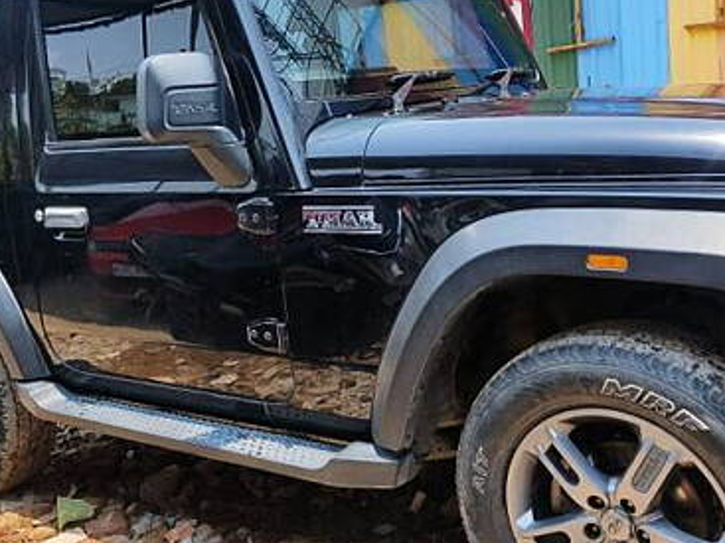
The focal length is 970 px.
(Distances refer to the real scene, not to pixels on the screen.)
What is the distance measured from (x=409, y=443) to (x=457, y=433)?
0.88 ft

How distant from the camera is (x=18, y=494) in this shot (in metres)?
4.02

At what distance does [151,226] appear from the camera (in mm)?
3092

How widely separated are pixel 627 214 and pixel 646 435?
0.52 meters

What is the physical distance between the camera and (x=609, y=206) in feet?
7.56

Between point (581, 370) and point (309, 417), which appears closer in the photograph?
point (581, 370)

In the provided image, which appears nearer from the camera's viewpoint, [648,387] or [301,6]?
[648,387]

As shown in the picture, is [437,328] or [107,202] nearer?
[437,328]

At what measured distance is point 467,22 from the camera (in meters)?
3.60

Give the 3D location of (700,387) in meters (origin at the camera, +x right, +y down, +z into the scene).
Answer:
(0.76, 0.26, 2.23)

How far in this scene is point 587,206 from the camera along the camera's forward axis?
7.66 feet

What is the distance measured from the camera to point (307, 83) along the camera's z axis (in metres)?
2.93

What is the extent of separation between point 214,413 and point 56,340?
2.57 ft

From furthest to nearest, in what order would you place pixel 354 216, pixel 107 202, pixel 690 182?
pixel 107 202 → pixel 354 216 → pixel 690 182

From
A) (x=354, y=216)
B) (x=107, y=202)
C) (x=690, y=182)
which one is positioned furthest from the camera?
(x=107, y=202)

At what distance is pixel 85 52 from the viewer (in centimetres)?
328

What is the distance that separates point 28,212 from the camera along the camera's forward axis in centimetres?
347

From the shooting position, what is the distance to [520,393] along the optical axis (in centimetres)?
242

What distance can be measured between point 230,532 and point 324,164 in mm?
1484

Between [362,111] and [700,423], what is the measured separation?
1.37 m

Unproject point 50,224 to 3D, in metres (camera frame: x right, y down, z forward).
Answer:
(-1.11, -0.17, 3.40)

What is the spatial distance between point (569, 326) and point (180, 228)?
122 cm

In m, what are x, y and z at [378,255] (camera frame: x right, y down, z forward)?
(0.04, -0.04, 2.66)
